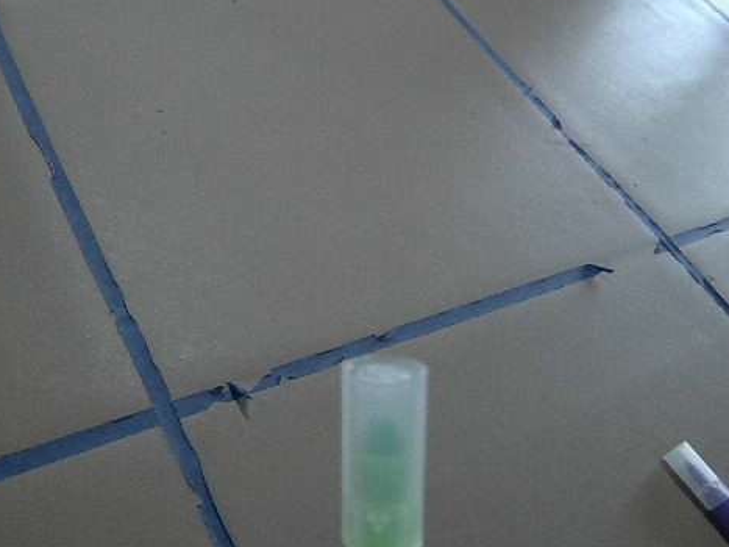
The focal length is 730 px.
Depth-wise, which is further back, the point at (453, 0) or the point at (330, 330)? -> The point at (453, 0) is further.
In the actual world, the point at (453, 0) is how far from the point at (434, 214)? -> About 30.2 centimeters.
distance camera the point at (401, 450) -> 14.5 centimeters from the camera.
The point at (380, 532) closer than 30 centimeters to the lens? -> yes
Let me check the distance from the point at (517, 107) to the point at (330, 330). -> Close to 30.7 centimeters.
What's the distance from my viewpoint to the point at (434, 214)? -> 49.1 centimeters, roughly.
